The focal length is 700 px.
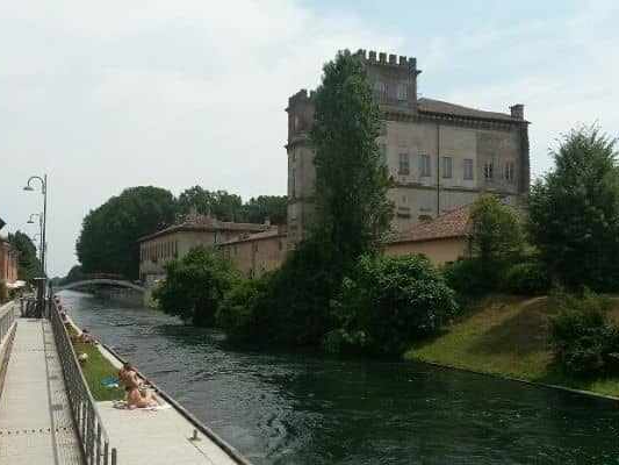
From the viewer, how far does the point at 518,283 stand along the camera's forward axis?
116 feet

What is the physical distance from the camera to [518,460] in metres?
15.0

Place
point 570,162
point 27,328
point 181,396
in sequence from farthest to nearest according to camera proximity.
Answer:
point 27,328
point 570,162
point 181,396

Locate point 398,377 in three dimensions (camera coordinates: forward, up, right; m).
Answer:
(27.66, -5.68, 3.51)

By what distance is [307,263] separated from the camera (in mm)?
43627

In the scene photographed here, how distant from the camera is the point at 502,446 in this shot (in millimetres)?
16165

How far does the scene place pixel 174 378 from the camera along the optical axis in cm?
2706

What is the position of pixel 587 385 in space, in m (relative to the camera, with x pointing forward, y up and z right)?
(23.90, -5.16, 9.38)

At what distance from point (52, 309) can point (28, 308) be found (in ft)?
35.1

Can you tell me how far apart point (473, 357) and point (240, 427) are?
14917mm

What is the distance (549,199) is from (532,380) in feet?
31.0

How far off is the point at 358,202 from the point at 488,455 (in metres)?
28.2

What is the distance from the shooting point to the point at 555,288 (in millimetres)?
33585

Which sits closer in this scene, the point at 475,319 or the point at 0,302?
the point at 475,319

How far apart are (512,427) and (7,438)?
39.7ft

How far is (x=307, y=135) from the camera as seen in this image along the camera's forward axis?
2221 inches

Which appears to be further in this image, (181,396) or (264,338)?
(264,338)

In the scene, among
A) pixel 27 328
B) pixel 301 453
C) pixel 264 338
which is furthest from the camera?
pixel 264 338

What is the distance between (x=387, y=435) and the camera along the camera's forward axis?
56.7 feet

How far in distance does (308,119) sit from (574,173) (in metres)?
29.0

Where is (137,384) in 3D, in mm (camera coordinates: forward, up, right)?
(18009, -3892, -4415)

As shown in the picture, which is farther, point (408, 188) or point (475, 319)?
point (408, 188)

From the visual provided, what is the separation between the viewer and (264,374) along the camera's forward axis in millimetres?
28308
